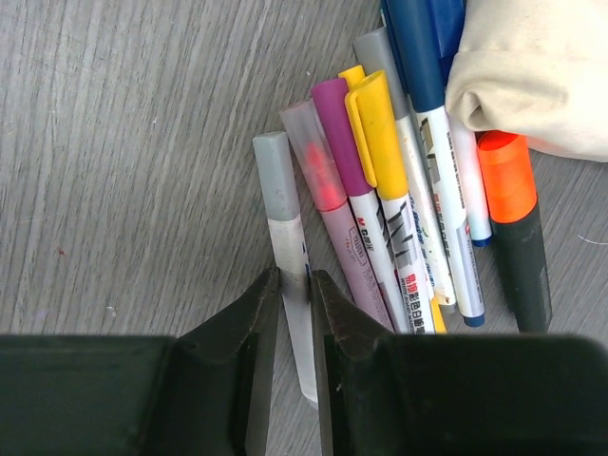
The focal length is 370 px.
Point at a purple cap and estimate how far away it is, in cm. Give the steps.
Pixel: (330, 92)
Endpoints: (327, 80), (355, 195)
Apparent size = sqrt((355 - 327)^2 + (195 - 80)^2) = 118 px
Actual size: about 4.1 cm
Distance from the camera = focal length * actual size / apparent size = 370 * 4.1 / 118 = 12.9 cm
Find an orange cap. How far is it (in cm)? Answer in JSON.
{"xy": [503, 152], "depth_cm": 13.7}
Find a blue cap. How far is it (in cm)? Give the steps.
Pixel: (408, 16)
Endpoints: (401, 56), (436, 48)
Apparent size = sqrt((436 - 401)^2 + (56 - 48)^2) = 36 px
Actual size: about 1.1 cm
Distance from the camera = focal length * actual size / apparent size = 370 * 1.1 / 36 = 11.3 cm
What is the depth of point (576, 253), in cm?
19.0
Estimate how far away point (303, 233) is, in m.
0.149
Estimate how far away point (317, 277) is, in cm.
13.0
